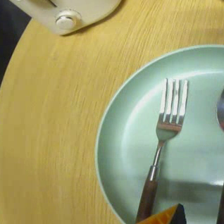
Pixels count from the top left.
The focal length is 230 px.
Which is further into the scene, the dark handle at (148,197) or the spot at (187,0)? -> It would be the spot at (187,0).
How much deeper does the spot at (62,41) sit in the image than the spot at (212,151)? -> Around 15.9 cm, I think.
Is the spot at (191,182) nearer the camera than the spot at (147,11) is? (yes/no) -> yes
Give me the depth of the spot at (56,122). -> I'd estimate 30.2 cm.
